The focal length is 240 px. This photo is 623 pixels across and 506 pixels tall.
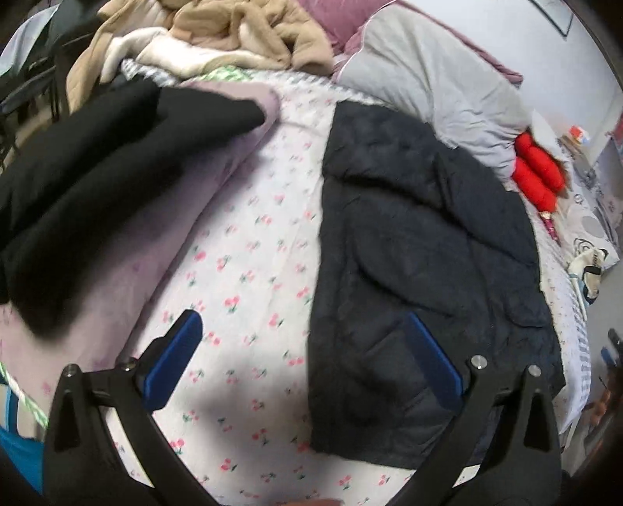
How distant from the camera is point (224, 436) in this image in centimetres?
15.1

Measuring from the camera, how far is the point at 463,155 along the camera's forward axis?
1.600ft

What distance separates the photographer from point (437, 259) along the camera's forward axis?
11.28 inches

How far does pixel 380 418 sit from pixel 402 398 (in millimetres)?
30

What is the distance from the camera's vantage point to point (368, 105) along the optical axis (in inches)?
15.79

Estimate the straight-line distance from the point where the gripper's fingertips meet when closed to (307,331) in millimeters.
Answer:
110

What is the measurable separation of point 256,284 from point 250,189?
0.446 ft

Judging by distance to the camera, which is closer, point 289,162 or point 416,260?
point 416,260

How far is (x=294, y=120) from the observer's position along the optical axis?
41.9 cm

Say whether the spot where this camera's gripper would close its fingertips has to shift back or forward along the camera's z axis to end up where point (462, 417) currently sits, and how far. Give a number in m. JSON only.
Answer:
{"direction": "back", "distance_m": 0.088}

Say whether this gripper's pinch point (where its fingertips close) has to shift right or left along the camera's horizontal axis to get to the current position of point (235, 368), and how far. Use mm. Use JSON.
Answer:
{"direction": "left", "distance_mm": 59}

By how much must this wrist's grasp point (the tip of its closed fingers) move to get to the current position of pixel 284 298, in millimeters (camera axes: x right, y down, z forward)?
(-18, 17, 113)

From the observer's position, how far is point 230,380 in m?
0.182

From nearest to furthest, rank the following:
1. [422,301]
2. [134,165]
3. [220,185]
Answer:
[134,165] < [422,301] < [220,185]

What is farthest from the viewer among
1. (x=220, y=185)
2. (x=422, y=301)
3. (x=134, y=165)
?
(x=220, y=185)

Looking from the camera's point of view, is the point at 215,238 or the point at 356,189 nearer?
the point at 215,238

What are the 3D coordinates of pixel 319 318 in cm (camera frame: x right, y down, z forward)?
(1.7, 6.7, 22.3)

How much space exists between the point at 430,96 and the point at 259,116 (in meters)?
0.623

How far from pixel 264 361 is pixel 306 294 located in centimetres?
8.3

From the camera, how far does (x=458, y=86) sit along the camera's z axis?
573 millimetres

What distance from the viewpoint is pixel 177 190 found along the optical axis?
0.216 m

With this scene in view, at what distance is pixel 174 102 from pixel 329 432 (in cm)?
36.6

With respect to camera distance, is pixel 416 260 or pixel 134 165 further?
pixel 416 260

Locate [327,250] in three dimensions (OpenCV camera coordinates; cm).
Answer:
(2.8, 0.3, 27.0)

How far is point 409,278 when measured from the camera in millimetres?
255

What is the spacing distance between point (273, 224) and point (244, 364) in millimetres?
164

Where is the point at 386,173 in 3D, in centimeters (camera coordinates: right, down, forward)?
(12.3, -10.8, 32.4)
